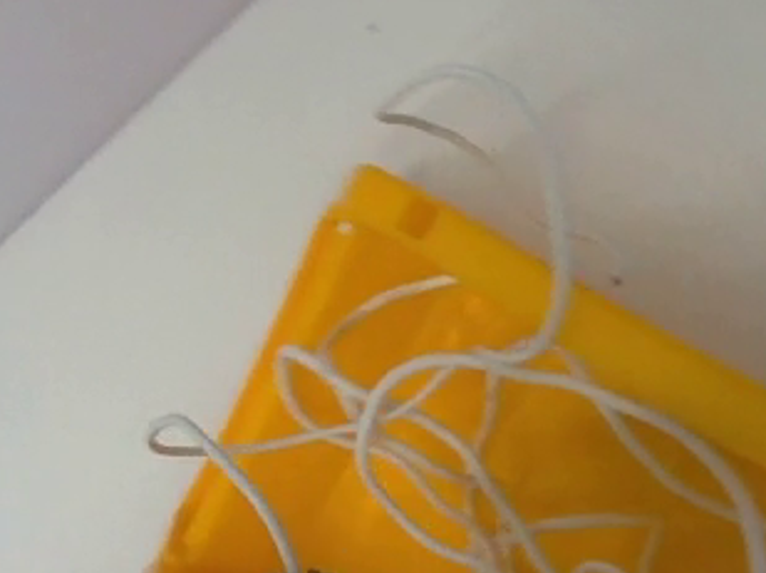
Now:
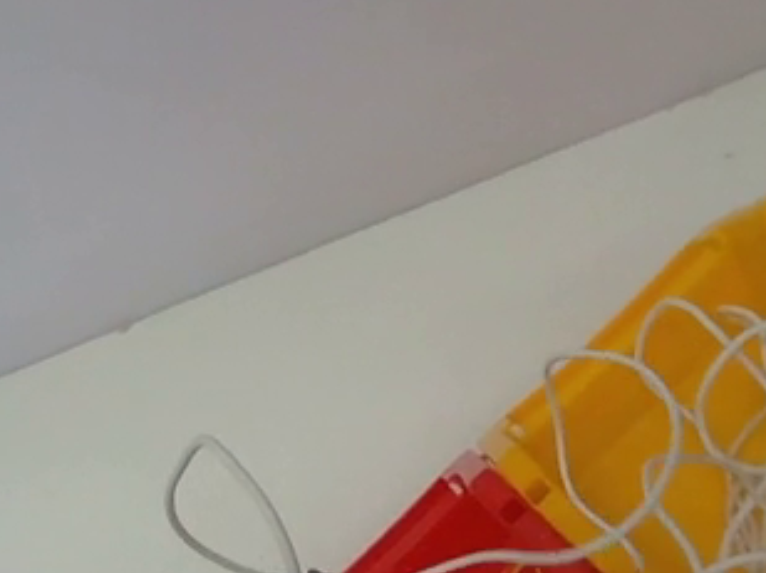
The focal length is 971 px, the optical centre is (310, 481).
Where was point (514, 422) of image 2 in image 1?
[185, 530]
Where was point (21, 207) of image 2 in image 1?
out of view
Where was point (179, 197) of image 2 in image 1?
out of view
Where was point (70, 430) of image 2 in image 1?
out of view
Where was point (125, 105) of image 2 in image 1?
out of view
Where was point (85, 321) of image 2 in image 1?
out of view
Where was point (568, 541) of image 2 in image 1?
out of view
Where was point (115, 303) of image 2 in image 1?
out of view
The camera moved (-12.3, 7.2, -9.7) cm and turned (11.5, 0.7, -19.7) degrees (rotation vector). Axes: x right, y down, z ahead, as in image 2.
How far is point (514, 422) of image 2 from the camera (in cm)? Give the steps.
Match in image 1: (185, 530)
Lens distortion: small
Without the rotation = (185, 530) rotated by (-11.5, -0.7, 19.7) degrees = (126, 677)
Disparity in x = 126 - 514 = -388 px
Pixels from centre = 126 - 310 = -184 px
Depth = (focal length * move right - pixels from centre * move ahead) / disparity = (971 * (-12.3) - (-184) * (-9.7)) / (-388) = (-11943.3 - 1784.8) / (-388) = -13728.1 / (-388) = 35.4 cm
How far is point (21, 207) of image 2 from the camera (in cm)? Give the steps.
Match in image 1: out of view, so can't triangulate
Depth ≈ 45.2 cm
